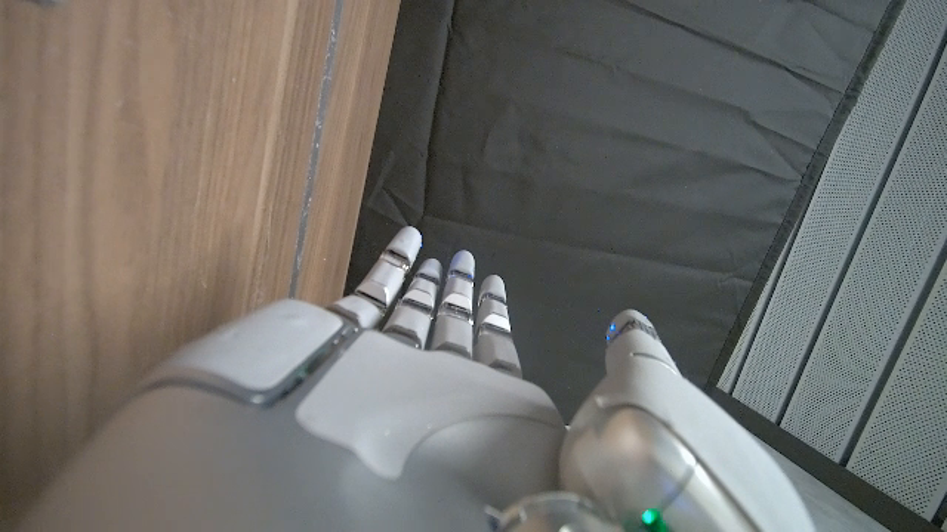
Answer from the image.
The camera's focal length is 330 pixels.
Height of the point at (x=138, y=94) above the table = 0 cm
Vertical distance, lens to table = 10 cm
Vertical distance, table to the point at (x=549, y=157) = 29 cm
